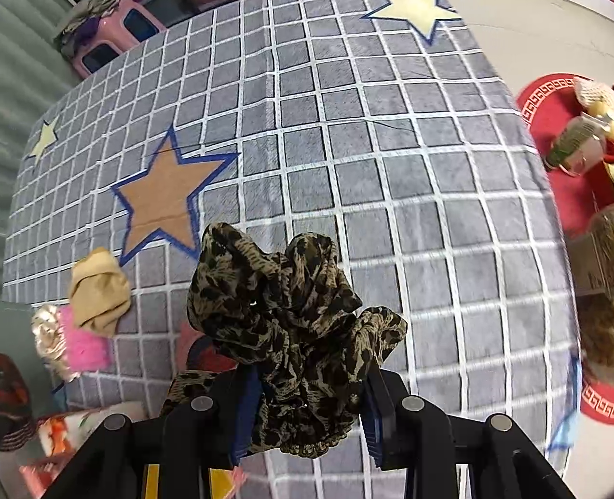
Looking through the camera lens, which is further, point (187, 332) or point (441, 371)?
point (187, 332)

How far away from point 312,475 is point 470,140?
29.8 cm

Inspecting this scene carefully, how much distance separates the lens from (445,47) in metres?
0.231

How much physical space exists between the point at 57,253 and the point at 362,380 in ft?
1.295

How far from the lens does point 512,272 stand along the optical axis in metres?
0.183

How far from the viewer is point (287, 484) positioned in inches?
7.16

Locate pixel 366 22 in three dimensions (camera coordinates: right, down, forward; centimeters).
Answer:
(6.5, -25.5, 25.6)

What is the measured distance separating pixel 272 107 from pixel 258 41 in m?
0.111

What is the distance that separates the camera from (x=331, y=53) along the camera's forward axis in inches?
10.03

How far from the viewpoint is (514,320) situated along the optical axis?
176 millimetres

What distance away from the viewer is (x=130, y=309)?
242 millimetres

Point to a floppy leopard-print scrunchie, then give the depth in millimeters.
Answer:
[286,322], 93 millimeters

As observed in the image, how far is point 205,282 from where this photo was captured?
0.091m

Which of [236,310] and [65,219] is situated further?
[65,219]

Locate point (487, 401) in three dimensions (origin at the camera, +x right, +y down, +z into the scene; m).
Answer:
(0.134, 0.110, 0.169)

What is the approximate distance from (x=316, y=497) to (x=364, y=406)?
17.2 centimetres

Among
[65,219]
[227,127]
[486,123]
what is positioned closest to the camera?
[486,123]

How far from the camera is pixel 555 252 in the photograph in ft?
0.577
